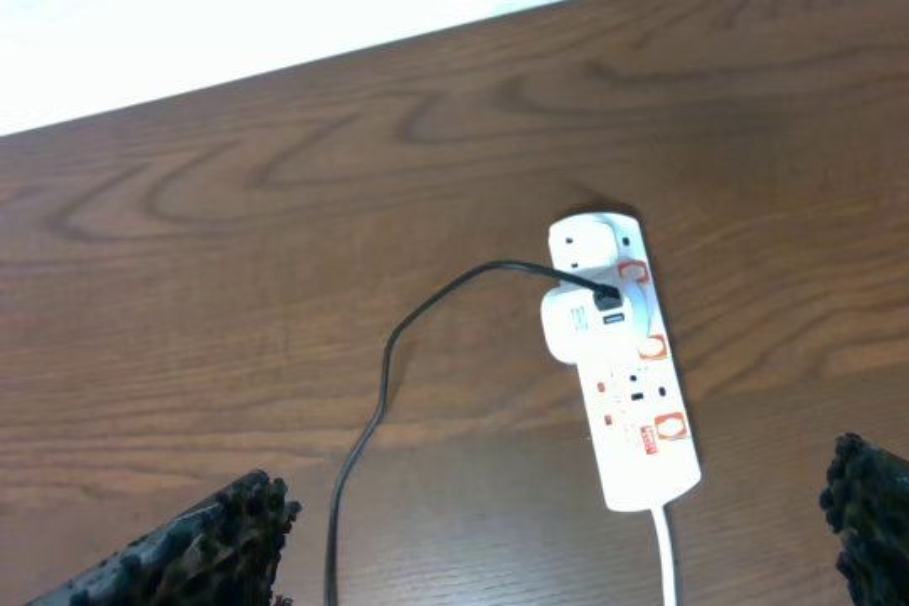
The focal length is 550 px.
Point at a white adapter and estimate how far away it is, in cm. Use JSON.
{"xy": [608, 337], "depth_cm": 35.2}
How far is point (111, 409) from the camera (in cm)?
44.3
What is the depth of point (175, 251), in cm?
46.8
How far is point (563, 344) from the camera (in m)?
0.35
